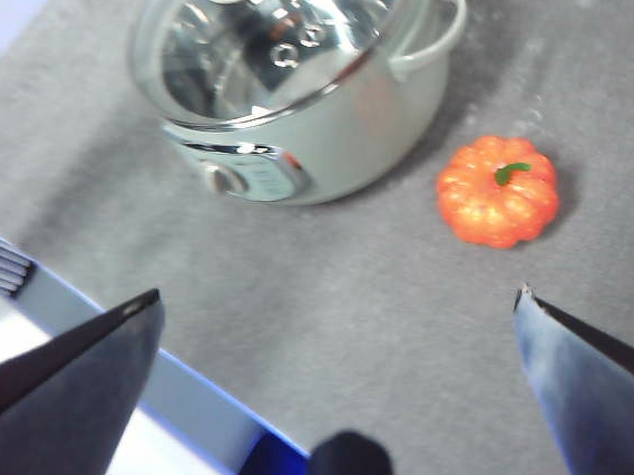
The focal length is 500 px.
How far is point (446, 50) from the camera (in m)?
0.326
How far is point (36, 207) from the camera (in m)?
0.581
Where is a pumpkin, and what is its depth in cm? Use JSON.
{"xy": [496, 188], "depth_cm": 34.1}
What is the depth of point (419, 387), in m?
0.350
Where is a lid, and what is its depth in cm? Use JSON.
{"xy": [271, 22], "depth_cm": 48.4}
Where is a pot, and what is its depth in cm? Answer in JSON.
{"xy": [321, 129], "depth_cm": 33.9}
